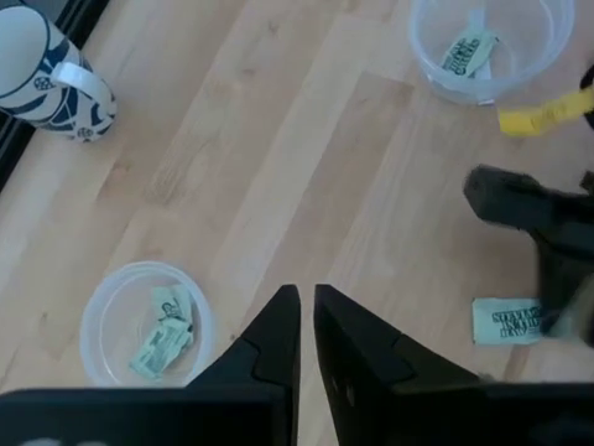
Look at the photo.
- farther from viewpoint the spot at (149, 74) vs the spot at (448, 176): spot at (149, 74)
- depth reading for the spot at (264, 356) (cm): 6.6
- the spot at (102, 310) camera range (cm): 31.7
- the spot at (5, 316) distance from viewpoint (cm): 36.8
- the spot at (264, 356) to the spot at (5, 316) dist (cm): 41.8
